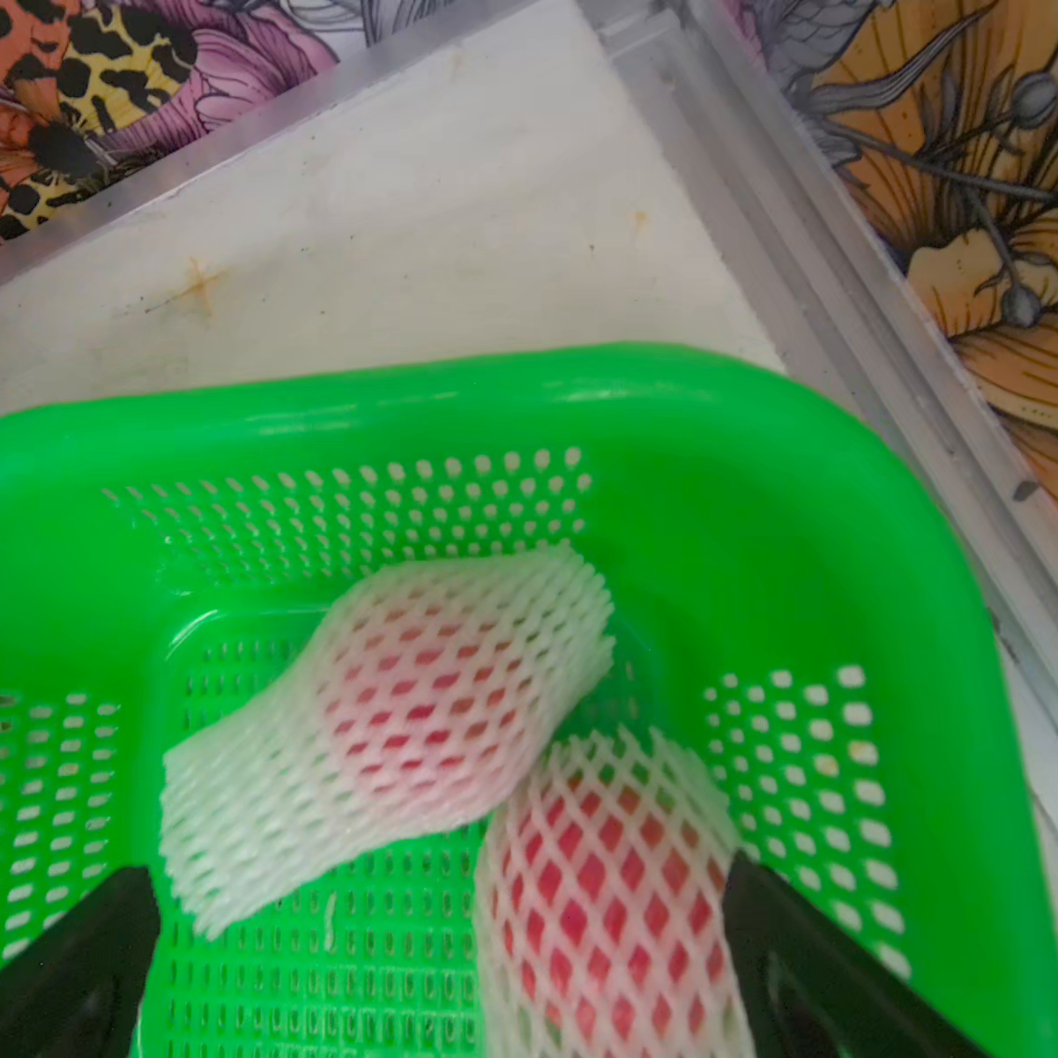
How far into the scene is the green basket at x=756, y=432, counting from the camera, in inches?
about 5.0 in
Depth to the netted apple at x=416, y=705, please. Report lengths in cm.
about 14.6 cm
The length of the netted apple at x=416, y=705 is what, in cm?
about 13.6 cm
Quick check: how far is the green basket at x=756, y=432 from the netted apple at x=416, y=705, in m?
about 0.096 m
